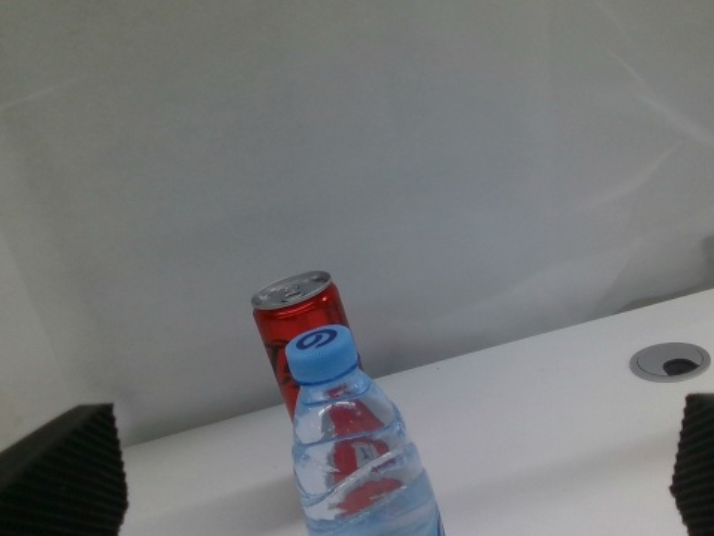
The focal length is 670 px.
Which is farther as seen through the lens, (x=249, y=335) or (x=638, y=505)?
(x=249, y=335)

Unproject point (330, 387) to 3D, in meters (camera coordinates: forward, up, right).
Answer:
(0.294, -0.052, -0.011)

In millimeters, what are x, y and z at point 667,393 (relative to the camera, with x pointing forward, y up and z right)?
(478, -90, 221)

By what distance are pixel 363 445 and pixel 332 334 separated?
5.1 centimetres

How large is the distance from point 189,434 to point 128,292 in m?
0.141

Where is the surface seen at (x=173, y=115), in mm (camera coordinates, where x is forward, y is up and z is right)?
(556, 125, -150)

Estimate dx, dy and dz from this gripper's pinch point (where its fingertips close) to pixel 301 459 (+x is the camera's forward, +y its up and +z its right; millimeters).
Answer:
(186, -54, -34)

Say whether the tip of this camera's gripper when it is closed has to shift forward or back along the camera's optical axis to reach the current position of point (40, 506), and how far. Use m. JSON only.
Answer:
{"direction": "back", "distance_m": 0.024}

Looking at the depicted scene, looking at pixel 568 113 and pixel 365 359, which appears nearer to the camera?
pixel 568 113

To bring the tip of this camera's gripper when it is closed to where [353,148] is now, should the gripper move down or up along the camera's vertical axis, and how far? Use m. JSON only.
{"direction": "up", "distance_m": 0.135}

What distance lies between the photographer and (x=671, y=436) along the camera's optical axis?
43.4 cm

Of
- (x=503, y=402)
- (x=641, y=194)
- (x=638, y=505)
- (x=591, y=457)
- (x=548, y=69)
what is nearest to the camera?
(x=638, y=505)

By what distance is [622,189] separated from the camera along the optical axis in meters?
0.618

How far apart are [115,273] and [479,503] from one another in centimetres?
36.4

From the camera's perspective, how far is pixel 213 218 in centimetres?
58.6

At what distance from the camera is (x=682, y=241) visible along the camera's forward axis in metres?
0.642

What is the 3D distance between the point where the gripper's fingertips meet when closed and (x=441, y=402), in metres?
0.441

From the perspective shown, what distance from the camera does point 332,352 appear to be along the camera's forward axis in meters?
0.293

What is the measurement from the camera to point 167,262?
0.595m

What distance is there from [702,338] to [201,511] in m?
0.411

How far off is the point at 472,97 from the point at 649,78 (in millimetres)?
161

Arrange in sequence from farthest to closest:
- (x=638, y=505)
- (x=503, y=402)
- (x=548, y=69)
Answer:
(x=548, y=69)
(x=503, y=402)
(x=638, y=505)

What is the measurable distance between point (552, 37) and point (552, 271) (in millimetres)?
209

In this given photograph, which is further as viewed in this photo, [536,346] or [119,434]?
[119,434]

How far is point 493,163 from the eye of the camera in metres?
0.594

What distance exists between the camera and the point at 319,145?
573mm

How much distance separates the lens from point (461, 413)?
0.526 m
